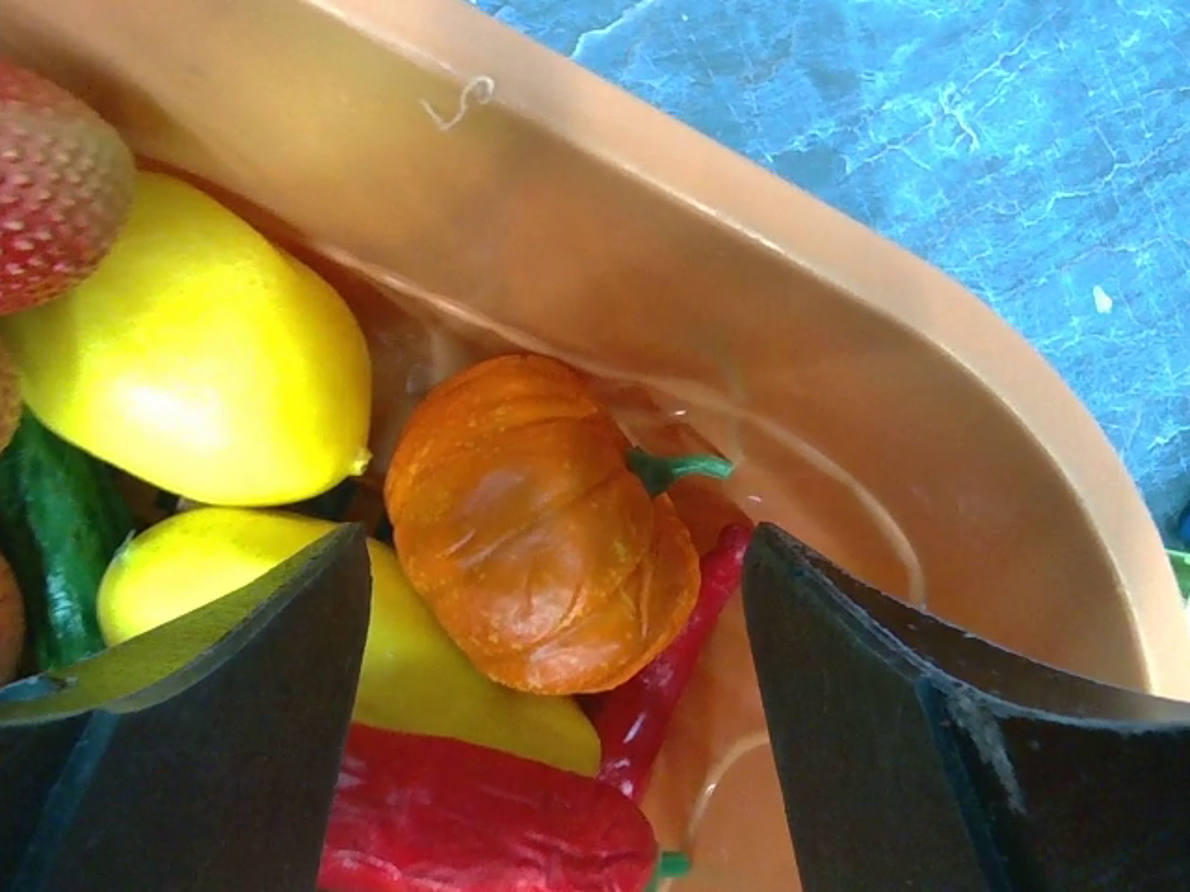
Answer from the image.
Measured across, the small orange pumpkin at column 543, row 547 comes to 7.1 cm.
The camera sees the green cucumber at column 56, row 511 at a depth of 17.7 cm.
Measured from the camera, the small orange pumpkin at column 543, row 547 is 15.2 cm away.
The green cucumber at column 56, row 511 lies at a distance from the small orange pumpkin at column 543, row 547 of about 11.1 cm.
